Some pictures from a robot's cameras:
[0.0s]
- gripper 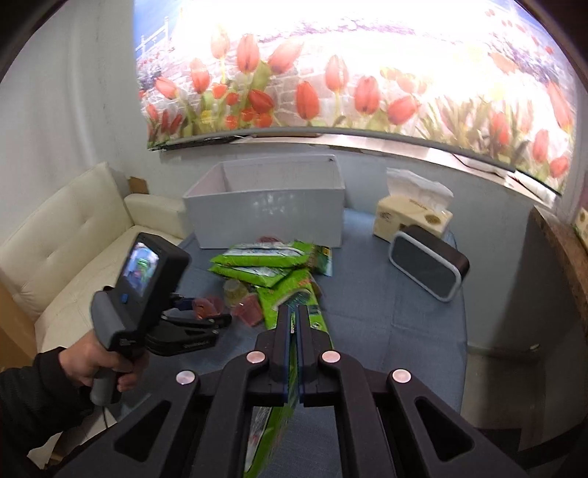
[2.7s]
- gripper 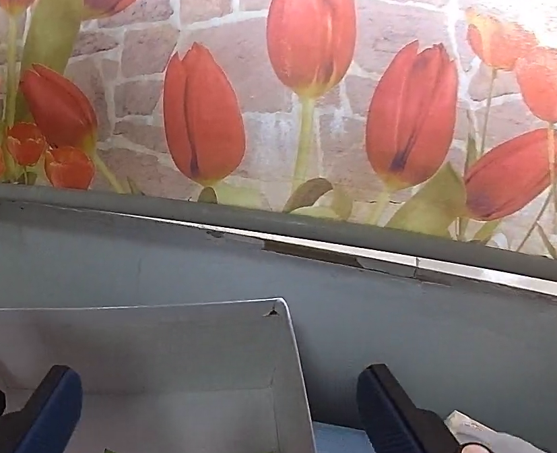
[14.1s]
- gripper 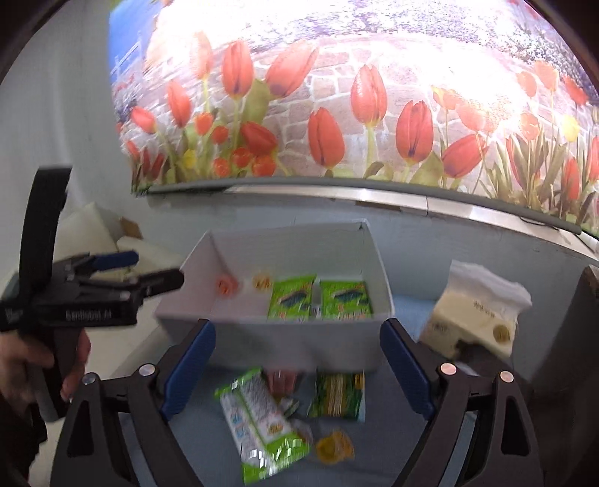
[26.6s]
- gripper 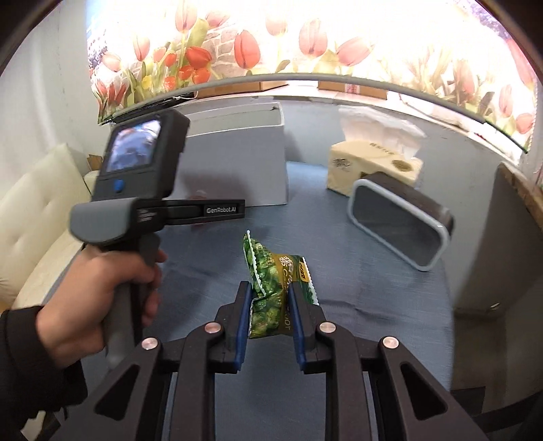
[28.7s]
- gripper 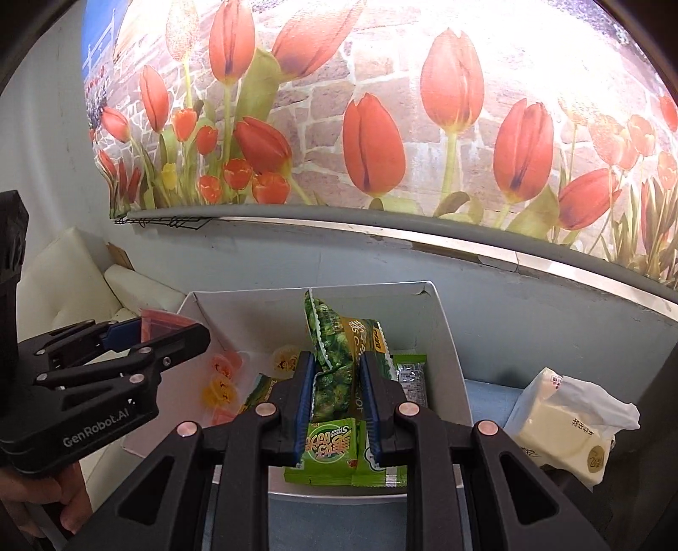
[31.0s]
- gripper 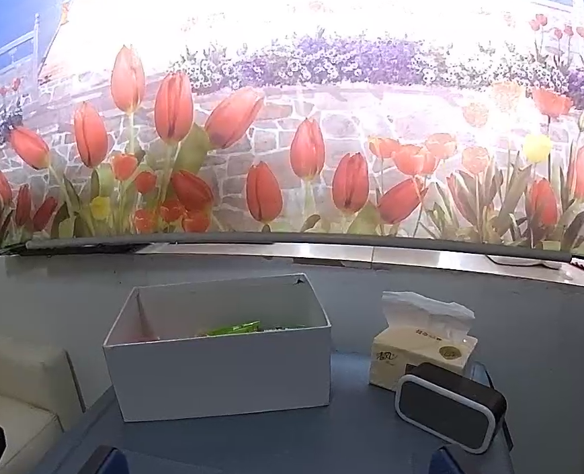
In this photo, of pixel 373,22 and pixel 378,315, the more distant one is pixel 378,315.
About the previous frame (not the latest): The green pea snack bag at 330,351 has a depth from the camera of five inches.
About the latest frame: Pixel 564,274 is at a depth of twenty-seven inches.
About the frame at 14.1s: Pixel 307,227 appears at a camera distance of fifteen inches.
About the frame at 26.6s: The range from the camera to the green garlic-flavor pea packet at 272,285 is five inches.
